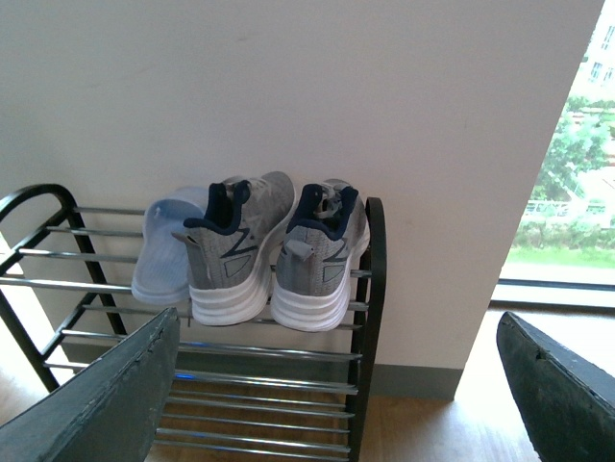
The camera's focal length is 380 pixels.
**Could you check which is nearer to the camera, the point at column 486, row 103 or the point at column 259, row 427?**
point at column 486, row 103

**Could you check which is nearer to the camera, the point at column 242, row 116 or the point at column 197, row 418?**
point at column 242, row 116

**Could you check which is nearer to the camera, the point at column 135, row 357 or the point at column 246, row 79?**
point at column 135, row 357

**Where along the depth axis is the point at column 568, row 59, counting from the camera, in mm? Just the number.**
469

